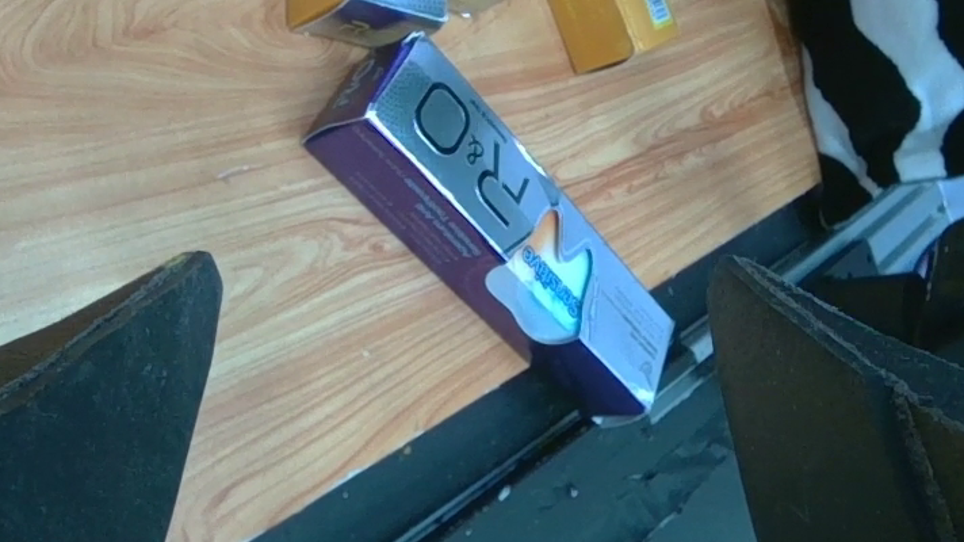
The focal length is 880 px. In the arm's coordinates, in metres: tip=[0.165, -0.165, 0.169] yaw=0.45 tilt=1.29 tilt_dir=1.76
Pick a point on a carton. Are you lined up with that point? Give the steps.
Carton: pixel (409, 138)
Going straight down, the gripper lands at: (98, 350)
Gap right in the picture ≈ 0.084 m
Gap up in the picture ≈ 0.078 m
Picture right, in the arm's axes = (cos(yaw), sin(yaw)) = (cos(0.45), sin(0.45)) = (0.900, 0.435)
Picture up, in the arm's axes = (-sin(yaw), cos(yaw)) = (-0.435, 0.900)
Move = gap right × picture right + gap up × picture up = 0.084 × (0.900, 0.435) + 0.078 × (-0.435, 0.900) = (0.042, 0.107) m
Target = tip + move = (0.165, -0.165) + (0.042, 0.107) = (0.207, -0.058) m
Distance to move = √(0.042² + 0.107²) = 0.115 m
Lined up (within 0.02 m)? 0.115 ≥ 0.02, so no
